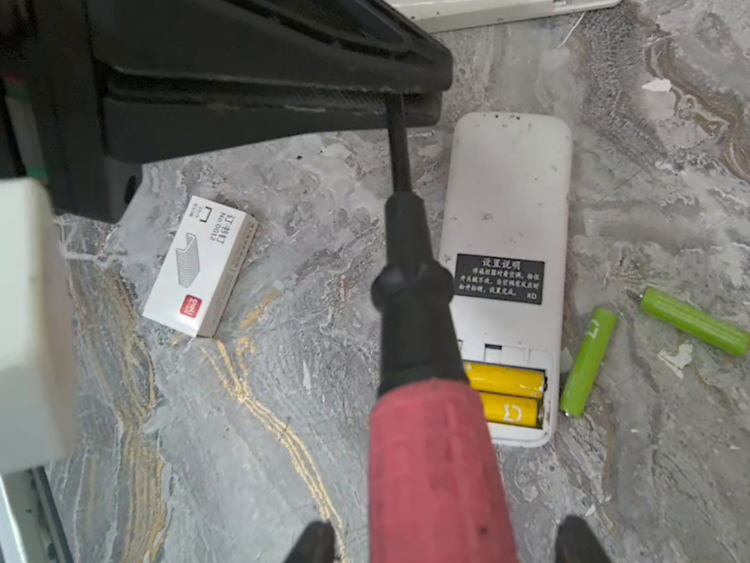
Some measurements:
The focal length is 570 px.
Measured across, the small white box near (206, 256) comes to 3 centimetres.
